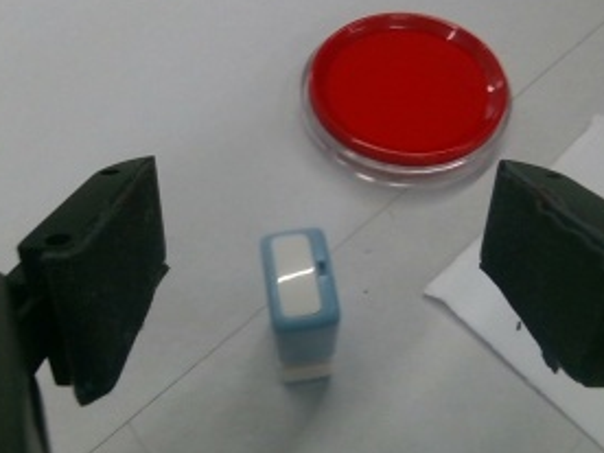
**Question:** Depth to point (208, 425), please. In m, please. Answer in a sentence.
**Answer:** The z-distance from the camera to point (208, 425) is 0.139m.

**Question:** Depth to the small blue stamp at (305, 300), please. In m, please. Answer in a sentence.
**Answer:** The z-distance from the camera to the small blue stamp at (305, 300) is 0.096m.

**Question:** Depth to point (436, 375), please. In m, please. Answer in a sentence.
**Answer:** The z-distance from the camera to point (436, 375) is 0.146m.

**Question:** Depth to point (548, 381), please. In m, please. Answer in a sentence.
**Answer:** The z-distance from the camera to point (548, 381) is 0.145m.

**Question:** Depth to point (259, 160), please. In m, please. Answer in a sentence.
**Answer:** The z-distance from the camera to point (259, 160) is 0.184m.

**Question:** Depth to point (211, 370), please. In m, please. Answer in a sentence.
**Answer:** The z-distance from the camera to point (211, 370) is 0.147m.

